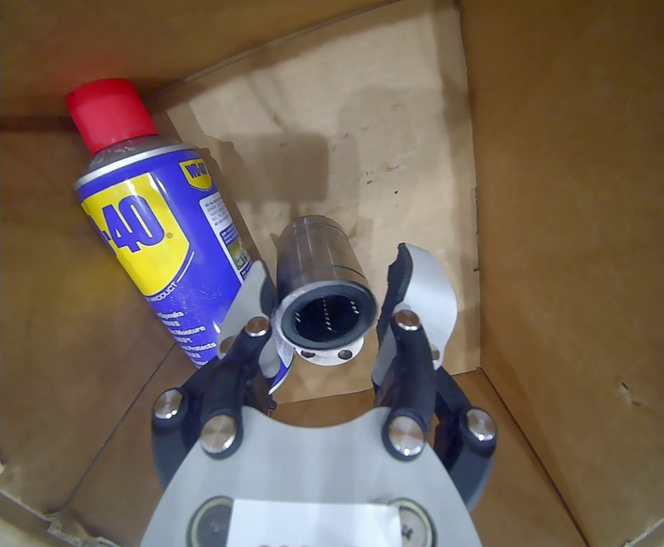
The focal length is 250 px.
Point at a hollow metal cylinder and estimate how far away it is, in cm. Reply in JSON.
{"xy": [335, 278], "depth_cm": 10.9}
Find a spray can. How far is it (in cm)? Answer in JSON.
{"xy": [148, 194], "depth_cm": 10.9}
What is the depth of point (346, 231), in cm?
17.7
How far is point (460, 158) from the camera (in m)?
0.15
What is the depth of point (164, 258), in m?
0.12
